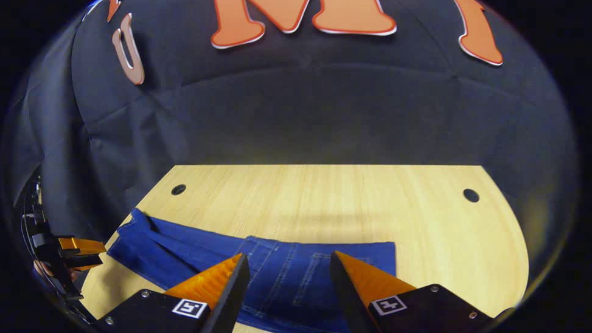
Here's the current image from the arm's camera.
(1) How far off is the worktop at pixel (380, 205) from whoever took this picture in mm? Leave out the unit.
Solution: 410
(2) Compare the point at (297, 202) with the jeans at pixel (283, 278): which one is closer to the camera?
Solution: jeans at pixel (283, 278)
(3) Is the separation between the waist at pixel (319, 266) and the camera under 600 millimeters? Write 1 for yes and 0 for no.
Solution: 1
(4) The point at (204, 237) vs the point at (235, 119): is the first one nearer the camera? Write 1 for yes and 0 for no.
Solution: 1
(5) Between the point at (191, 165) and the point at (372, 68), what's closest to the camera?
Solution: point at (372, 68)
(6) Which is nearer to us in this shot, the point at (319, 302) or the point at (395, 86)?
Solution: point at (319, 302)
